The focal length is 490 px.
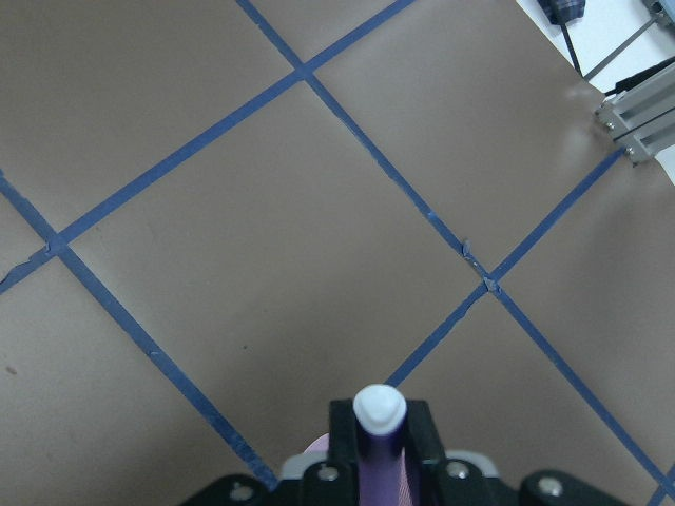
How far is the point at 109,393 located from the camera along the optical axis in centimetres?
33.7

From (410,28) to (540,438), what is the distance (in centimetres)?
38.5

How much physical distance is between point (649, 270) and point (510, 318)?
0.539ft

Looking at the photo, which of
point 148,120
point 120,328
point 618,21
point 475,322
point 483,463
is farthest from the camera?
point 618,21

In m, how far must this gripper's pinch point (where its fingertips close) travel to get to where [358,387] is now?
0.226

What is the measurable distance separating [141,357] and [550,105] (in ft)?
1.427

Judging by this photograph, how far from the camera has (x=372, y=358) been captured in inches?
15.30

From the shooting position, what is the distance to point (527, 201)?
17.92 inches

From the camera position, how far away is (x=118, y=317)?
349 millimetres

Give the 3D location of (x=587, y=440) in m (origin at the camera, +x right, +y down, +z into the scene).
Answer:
(0.214, 0.160, 0.422)

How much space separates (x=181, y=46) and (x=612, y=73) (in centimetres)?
51.7

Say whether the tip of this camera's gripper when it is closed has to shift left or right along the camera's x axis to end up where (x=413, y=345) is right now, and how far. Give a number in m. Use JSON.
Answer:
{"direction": "right", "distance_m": 0.048}

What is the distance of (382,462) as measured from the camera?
0.147 m

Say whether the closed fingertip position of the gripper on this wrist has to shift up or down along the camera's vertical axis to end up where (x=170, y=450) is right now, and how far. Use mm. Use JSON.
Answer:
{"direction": "down", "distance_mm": 79}

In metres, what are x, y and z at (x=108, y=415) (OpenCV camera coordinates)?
(-0.159, 0.110, 0.334)

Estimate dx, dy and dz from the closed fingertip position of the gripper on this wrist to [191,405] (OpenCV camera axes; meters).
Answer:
(-0.119, 0.050, 0.189)

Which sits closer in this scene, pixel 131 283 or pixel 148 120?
pixel 131 283

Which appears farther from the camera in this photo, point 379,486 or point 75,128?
point 75,128

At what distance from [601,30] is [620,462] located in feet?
1.692

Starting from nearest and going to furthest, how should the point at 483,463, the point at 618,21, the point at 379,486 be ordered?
the point at 483,463 < the point at 379,486 < the point at 618,21

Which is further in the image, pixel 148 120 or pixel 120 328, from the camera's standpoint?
pixel 148 120

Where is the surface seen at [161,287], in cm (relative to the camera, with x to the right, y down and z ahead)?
(-13.1, 2.4, 36.0)

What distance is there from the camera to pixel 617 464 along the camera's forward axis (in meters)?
0.424

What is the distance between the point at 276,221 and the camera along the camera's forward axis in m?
0.392

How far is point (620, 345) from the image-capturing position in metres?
0.449

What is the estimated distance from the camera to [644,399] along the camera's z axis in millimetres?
444

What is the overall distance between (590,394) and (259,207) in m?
0.330
